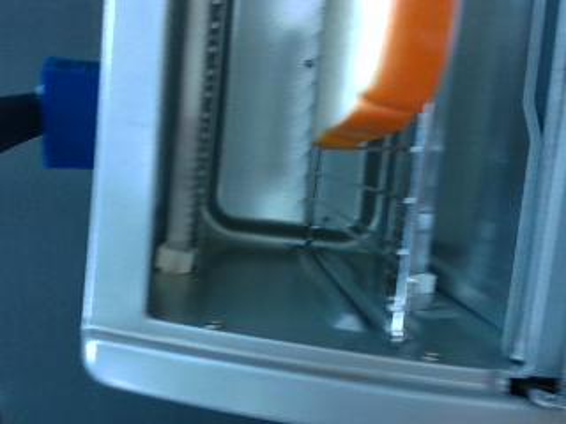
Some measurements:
Question: Straight-line distance, the surface at (453, 368) to the surface at (69, 53)? [centimeters]
Answer: 49.8

Question: Which of the surface at (92, 110) or the surface at (69, 53) is the shorter distance from the camera?
Answer: surface at (92, 110)

Question: Please compute the straight-line distance between the surface at (359, 60) and the surface at (310, 124). [centimeters]
Answer: 22.3

Question: What's the range from the camera to the surface at (453, 368)? [centimeters]
Answer: 19.1

Question: Would you say the surface at (393, 99) sits under 10 cm away from the camera? True or false?
Answer: false

